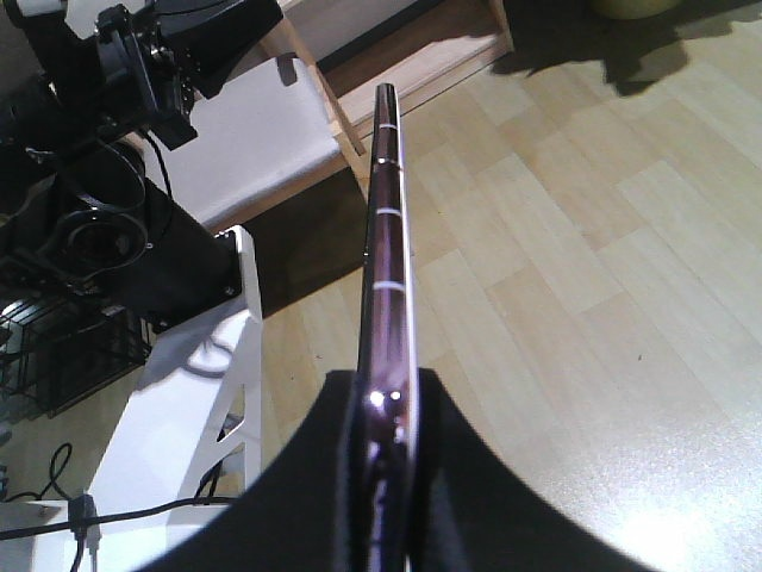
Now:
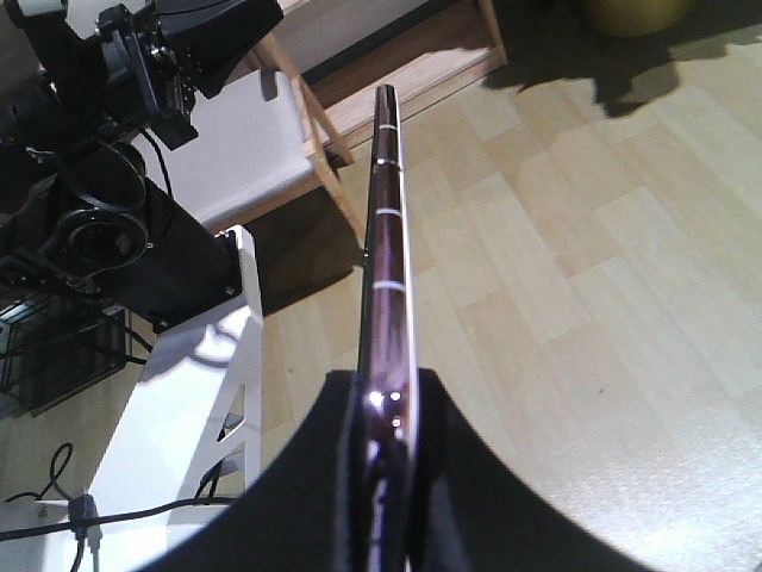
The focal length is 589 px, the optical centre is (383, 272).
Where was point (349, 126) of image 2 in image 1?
[359, 117]
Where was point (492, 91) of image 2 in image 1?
[501, 76]
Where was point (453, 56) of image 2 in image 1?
[460, 44]
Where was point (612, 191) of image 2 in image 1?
[632, 165]
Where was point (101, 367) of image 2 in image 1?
[118, 366]
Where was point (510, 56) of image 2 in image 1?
[516, 42]
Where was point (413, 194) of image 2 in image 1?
[430, 179]
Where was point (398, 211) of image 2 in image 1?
moved
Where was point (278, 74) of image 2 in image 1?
[295, 60]
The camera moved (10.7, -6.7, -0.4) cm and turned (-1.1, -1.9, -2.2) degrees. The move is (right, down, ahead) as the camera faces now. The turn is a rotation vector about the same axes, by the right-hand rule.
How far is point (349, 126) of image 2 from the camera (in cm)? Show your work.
Match in image 1: (359, 117)
Lens distortion: small
With the camera's turn undone = (359, 117) rotated by (1.1, 1.9, 2.2) degrees = (385, 105)
Parallax in x = 385 - 349 = 36 px
Pixels from centre = 385 - 383 = 2 px
Depth = (focal length * move right - pixels from centre * move ahead) / parallax = (589 * 10.7 - 2 * (-0.4)) / 36 = (6302.3 - (-0.8)) / 36 = 6303.1 / 36 = 175.1 cm
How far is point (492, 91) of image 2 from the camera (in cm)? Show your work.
Match in image 1: (501, 76)
Lens distortion: small
With the camera's turn undone = (501, 76) rotated by (1.1, 1.9, 2.2) degrees = (530, 67)
Parallax in x = 530 - 492 = 38 px
Pixels from centre = 530 - 383 = 147 px
Depth = (focal length * move right - pixels from centre * move ahead) / parallax = (589 * 10.7 - 147 * (-0.4)) / 38 = (6302.3 - (-58.8)) / 38 = 6361.1 / 38 = 167.4 cm
